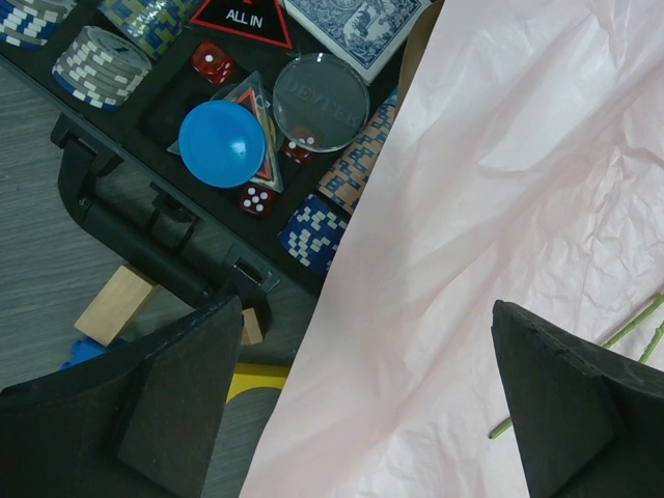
The gripper needs to line up with the yellow block seen at 252,376; what side-to-side move does that take, in cm? Round it. Say it as you would aloud.
Left: eight centimetres.
whats the distance to the wooden block seen at 127,291 from the gripper fingers
Measure in cm. Round it. Say it as you would aloud.
Twenty-one centimetres.
How far forward until the jaws are level with the yellow block seen at 252,376, in cm? Round it. Say it as you would aloud.
Five centimetres.
if the hand moves 6 centimetres straight ahead, does it still fall short of the black case seen at 106,139
(yes/no)
Yes.
